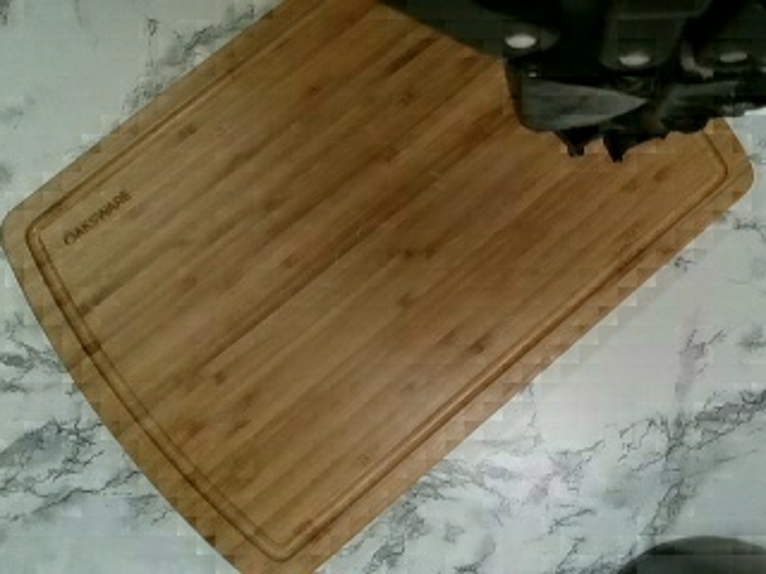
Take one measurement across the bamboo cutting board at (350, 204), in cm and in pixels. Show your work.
True size ≈ 29.1 cm
Edge pixels: (217, 53), (513, 389)
Size in pixels = √((513 - 217)² + (389 - 53)²) = 448 px
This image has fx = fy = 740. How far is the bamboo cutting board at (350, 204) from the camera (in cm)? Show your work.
Distance = focal length · true size / size in pixels = 740 · 29.1 / 448 = 48.1 cm
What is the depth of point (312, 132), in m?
0.476
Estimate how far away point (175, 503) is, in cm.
43.8
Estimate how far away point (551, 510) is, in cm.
44.7
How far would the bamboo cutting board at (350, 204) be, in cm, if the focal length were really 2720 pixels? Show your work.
Distance = focal length · true size / size in pixels = 2720 · 29.1 / 448 = 176.7 cm
